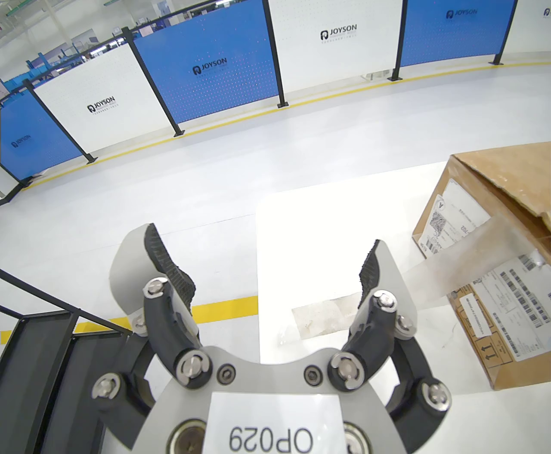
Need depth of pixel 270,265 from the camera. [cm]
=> 37.7 cm from the camera.
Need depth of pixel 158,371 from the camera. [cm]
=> 91.7 cm from the camera.
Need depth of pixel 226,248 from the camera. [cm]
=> 128.8 cm from the camera.
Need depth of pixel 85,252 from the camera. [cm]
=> 155.5 cm from the camera.
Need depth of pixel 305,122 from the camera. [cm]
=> 220.4 cm from the camera.
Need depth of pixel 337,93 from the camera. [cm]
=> 256.2 cm from the camera.
